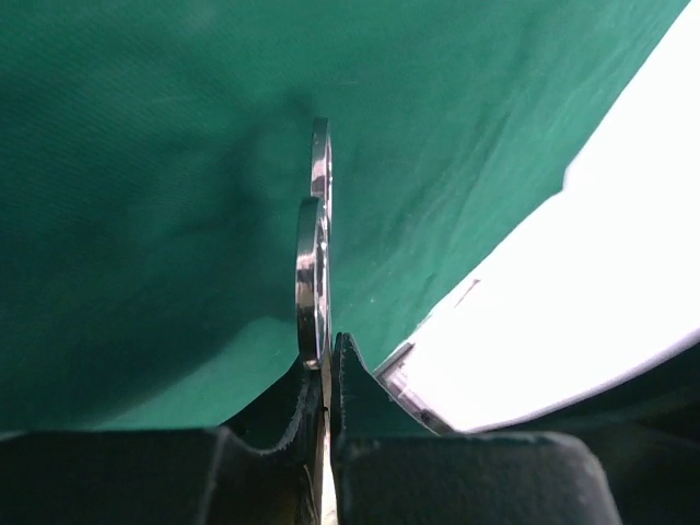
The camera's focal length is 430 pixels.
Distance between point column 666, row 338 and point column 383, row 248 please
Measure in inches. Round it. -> 23 in
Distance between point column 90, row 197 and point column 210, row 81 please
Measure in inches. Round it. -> 1 in
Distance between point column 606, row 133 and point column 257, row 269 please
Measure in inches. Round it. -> 22 in
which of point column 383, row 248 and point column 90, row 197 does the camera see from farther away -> point column 383, row 248
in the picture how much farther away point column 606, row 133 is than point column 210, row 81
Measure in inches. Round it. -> 18 in
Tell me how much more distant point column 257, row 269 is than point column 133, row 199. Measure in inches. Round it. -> 2 in
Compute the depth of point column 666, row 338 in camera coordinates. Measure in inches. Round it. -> 23 in
